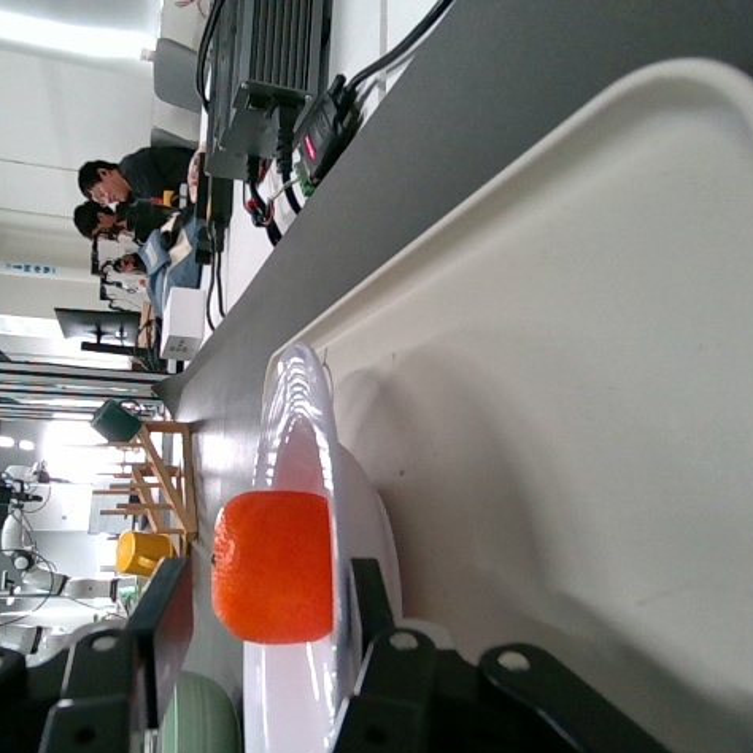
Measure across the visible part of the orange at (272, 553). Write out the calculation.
Physical span ≈ 5.8 cm
Edge pixels: (272, 491), (272, 642)
Span in the image = 642 - 491 = 151 px
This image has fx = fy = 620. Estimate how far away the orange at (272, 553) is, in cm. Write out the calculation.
Distance from the camera = focal length · physical span / span in the image = 620 · 5.8 / 151 = 23.8 cm
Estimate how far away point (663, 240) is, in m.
0.128
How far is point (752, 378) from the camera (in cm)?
10.8
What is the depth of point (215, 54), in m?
0.566
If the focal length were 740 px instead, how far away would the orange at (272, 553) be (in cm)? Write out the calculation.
Distance from the camera = focal length · physical span / span in the image = 740 · 5.8 / 151 = 28.4 cm
